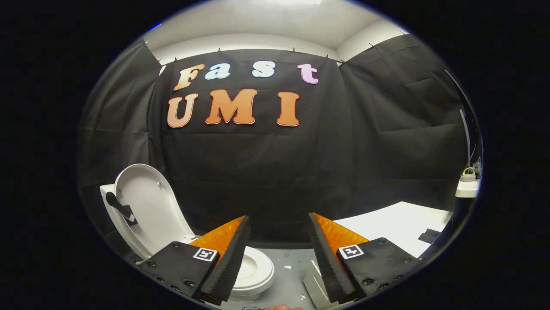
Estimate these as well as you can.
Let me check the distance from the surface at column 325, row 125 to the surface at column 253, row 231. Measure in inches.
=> approx. 46.9 in
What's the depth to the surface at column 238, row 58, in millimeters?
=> approx. 1037 mm
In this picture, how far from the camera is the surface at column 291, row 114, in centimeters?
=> approx. 107.4 cm
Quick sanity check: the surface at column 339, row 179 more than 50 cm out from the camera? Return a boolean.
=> true
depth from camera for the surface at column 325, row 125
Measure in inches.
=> approx. 43.4 in
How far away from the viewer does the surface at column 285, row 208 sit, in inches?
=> approx. 41.8 in
